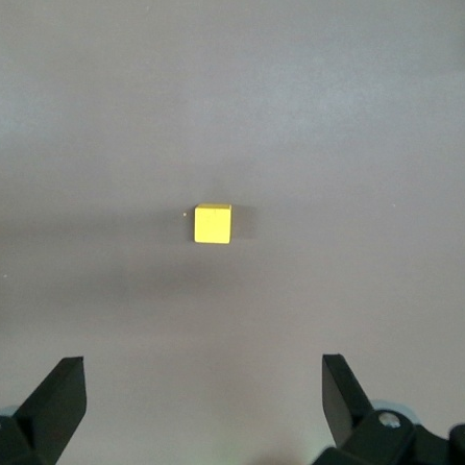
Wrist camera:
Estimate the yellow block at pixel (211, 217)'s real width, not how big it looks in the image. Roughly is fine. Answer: ~5 centimeters
